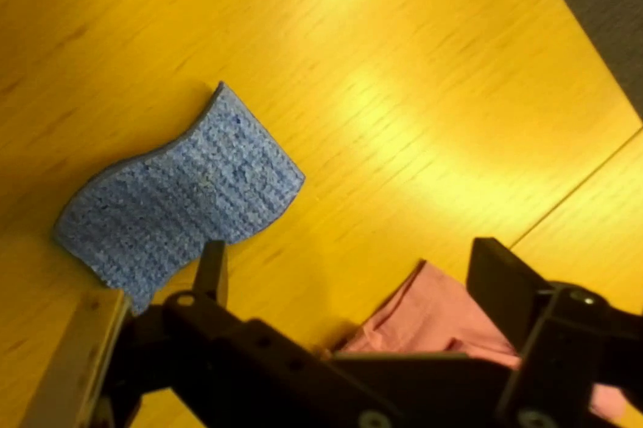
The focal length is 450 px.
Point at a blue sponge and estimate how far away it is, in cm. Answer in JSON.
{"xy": [204, 189], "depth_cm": 22.6}
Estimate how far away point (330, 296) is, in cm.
26.2
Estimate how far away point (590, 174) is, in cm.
27.8
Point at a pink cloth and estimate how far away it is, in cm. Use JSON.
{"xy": [431, 319], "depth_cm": 27.0}
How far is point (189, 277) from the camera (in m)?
0.243
